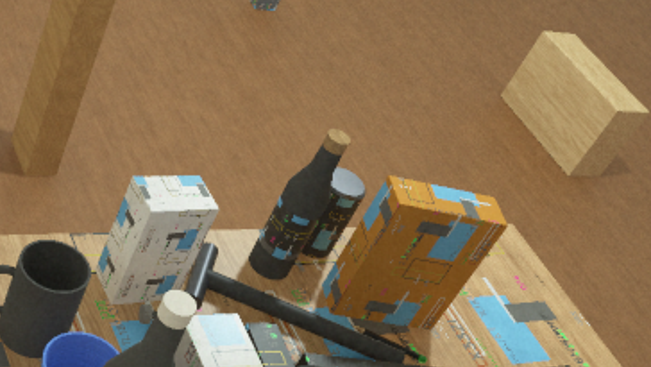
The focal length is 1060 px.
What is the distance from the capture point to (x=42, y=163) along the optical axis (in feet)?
8.885

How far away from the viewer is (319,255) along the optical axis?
1507 millimetres

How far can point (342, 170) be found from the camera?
148.5 centimetres

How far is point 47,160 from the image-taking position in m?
2.708

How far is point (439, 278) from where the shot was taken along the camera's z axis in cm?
143.1

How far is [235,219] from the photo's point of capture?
295.0 cm

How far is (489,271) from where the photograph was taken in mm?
1674

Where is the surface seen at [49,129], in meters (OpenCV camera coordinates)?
(-0.698, -0.138, 2.639)

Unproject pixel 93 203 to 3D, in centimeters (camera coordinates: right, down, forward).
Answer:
(-60.9, 5.0, 274.8)

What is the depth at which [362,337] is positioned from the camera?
1388 mm

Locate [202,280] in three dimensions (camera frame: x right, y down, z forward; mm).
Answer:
(-155, 123, 1340)

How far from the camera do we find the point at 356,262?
139.5cm

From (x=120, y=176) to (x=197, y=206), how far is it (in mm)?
1703
